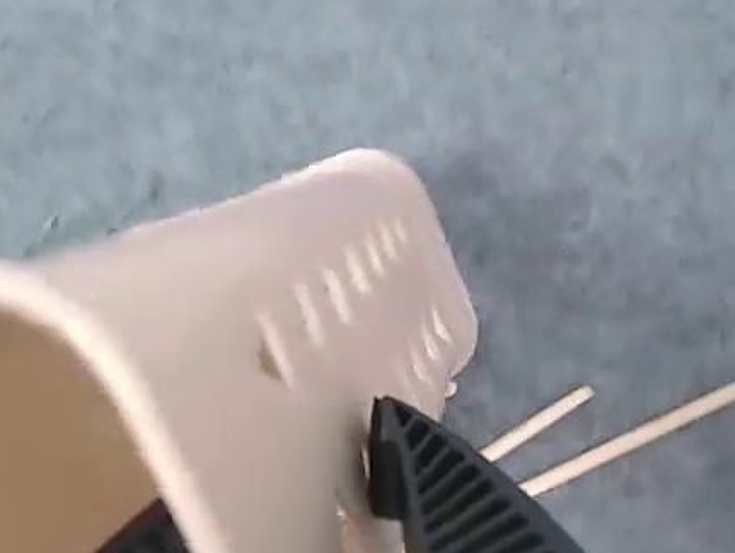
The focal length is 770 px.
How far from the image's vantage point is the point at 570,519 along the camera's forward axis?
0.894 feet

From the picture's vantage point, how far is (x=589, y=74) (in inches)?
12.48

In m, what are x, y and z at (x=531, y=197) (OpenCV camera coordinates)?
(0.064, -0.031, 0.303)

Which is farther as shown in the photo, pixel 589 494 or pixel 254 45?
pixel 254 45

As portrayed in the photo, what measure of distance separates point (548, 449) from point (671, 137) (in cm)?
13.5

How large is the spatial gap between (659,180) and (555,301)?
66 millimetres

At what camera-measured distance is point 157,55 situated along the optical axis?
31.6cm

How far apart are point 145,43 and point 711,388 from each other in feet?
0.846

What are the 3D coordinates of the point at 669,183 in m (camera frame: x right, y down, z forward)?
(0.119, -0.037, 0.306)

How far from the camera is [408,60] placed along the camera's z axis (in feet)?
1.040

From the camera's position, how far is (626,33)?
32.2 cm

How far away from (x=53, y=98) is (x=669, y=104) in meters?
0.246

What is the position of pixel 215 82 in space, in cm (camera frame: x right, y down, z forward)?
(-6.1, -7.8, 31.4)

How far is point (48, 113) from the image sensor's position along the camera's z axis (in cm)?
30.9

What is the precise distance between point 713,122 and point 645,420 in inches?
4.93

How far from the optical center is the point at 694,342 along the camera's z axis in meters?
0.290

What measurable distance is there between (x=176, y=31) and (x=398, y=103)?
0.095 meters

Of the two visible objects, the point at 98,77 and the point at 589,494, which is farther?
the point at 98,77

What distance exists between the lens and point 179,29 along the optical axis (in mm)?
319

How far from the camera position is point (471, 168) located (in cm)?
30.6

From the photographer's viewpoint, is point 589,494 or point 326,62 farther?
point 326,62
